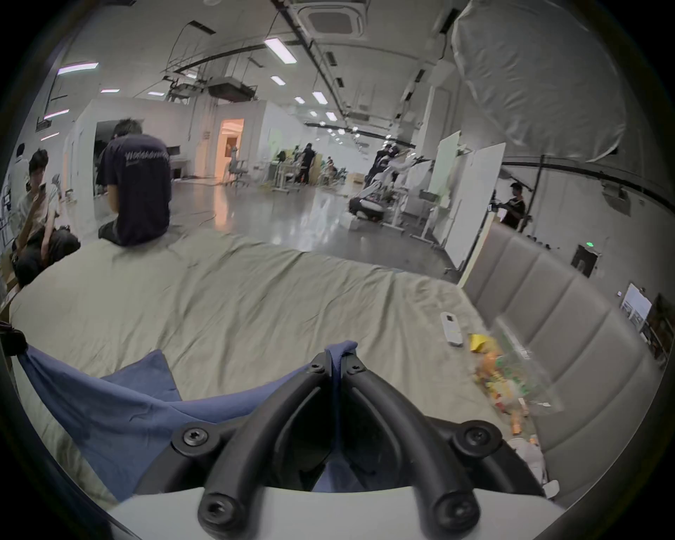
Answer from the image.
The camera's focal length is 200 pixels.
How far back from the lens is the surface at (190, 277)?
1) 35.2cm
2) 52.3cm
2
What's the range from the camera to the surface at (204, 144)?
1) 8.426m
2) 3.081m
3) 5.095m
3
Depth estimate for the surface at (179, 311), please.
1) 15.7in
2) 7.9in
1
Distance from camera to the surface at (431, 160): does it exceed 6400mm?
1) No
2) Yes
1
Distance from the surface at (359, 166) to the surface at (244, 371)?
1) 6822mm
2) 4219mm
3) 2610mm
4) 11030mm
1
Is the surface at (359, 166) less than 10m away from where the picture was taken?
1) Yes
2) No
1
